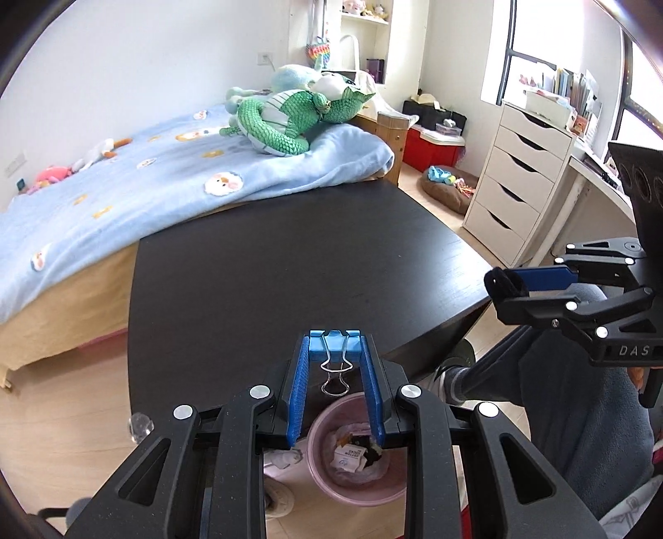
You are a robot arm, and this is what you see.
**From this vantage point, how far off is the point at (432, 478)?**
Roughly 44 mm

**From this vantage point, how far off is the point at (509, 291)?**
Roughly 130 mm

**From this vantage point, how far off is the point at (360, 421)?**
Roughly 518 mm

**From this vantage point, how far off is the point at (398, 214)?**
Roughly 487 mm

